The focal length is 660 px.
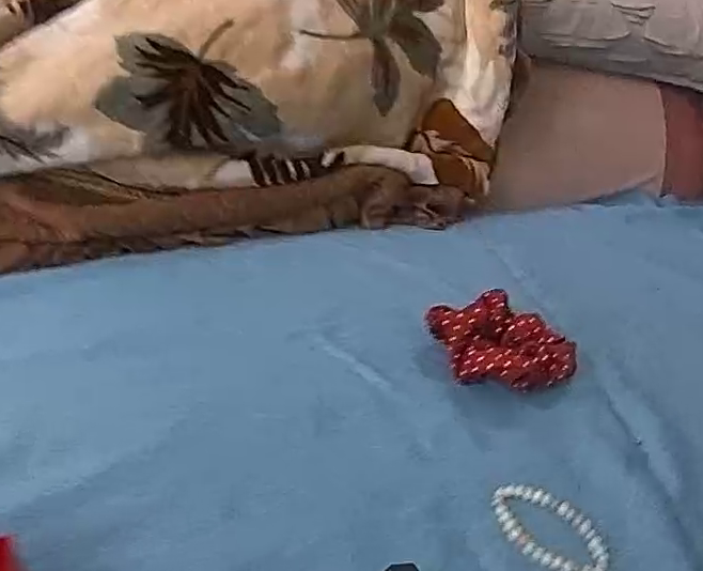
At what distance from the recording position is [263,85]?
0.511m

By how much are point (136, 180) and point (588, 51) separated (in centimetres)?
46.6

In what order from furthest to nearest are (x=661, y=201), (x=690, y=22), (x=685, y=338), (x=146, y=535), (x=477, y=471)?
(x=661, y=201)
(x=690, y=22)
(x=685, y=338)
(x=477, y=471)
(x=146, y=535)

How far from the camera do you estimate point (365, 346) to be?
448 millimetres

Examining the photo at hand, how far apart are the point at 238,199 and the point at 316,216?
7.5 cm

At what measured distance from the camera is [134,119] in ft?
1.598

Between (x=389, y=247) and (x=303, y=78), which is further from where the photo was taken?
(x=389, y=247)

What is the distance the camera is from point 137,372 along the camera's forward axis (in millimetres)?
407

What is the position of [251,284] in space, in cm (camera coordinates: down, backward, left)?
(-0.1, -51.0, 7.8)

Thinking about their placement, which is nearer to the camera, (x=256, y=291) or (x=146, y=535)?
(x=146, y=535)

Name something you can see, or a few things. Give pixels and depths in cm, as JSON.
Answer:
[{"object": "leaf-print blanket", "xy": [150, 29], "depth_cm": 48.8}, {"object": "blue bedsheet", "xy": [194, 435], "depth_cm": 36.1}]

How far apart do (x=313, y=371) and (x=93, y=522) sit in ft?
0.565

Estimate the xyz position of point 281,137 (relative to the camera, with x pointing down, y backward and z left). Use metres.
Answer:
(-0.125, -0.542, 0.054)

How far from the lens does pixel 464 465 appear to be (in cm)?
35.9

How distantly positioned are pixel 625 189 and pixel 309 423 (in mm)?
531

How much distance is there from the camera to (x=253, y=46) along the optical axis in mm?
503

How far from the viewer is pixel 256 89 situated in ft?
1.672

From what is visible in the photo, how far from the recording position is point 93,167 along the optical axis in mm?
514
